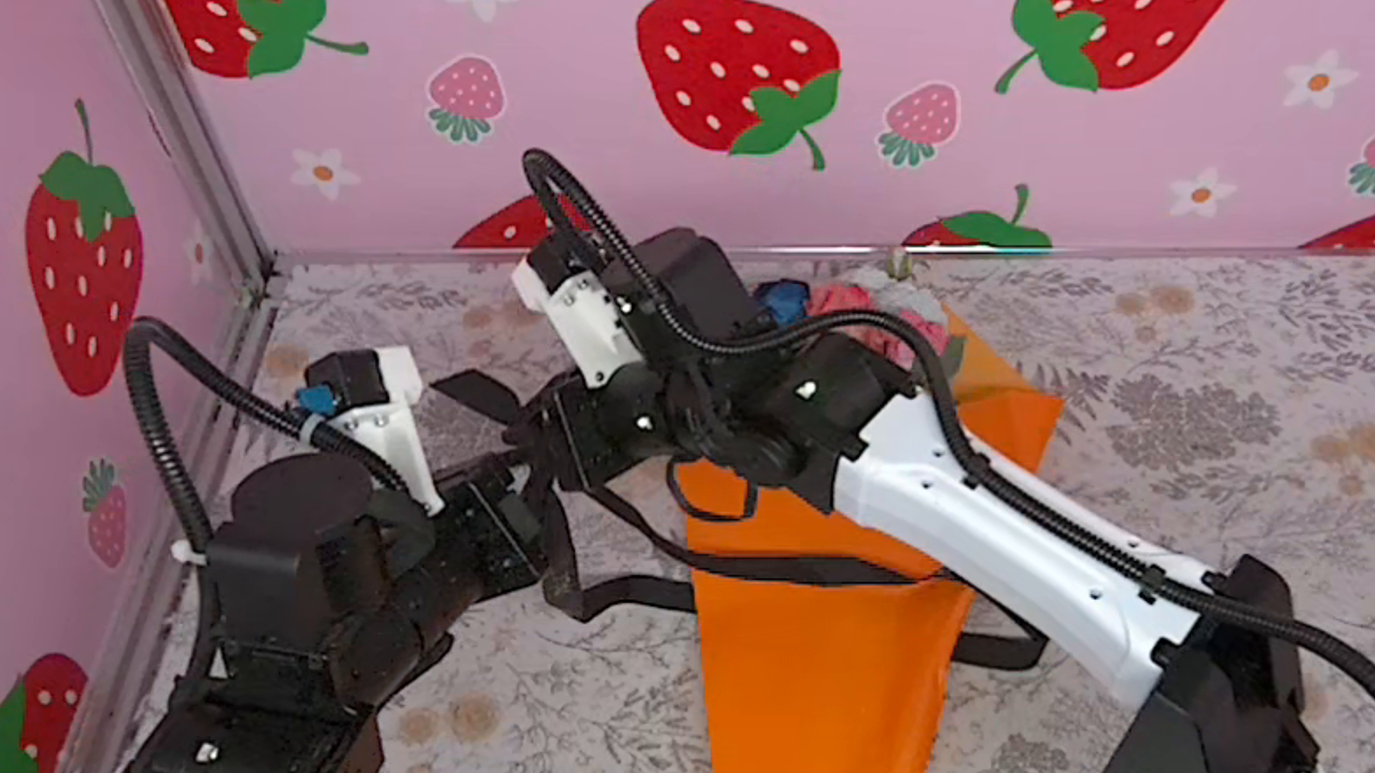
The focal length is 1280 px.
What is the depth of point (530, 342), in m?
1.182
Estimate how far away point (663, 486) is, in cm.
77.3
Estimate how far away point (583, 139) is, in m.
1.181
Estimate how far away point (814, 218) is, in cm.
120.5
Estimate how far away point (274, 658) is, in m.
0.537
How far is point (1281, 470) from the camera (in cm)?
108.8
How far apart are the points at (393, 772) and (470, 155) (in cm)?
55.8
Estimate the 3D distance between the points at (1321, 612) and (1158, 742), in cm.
50.5
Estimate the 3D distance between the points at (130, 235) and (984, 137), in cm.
75.5
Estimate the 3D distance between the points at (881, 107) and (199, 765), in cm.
82.5
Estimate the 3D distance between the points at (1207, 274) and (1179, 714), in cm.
77.8
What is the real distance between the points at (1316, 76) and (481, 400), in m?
0.778
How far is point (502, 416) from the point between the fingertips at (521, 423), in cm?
1.3
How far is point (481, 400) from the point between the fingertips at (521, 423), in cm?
3.2
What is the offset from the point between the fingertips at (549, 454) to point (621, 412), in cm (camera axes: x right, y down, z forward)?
4.1, -2.4, 0.4
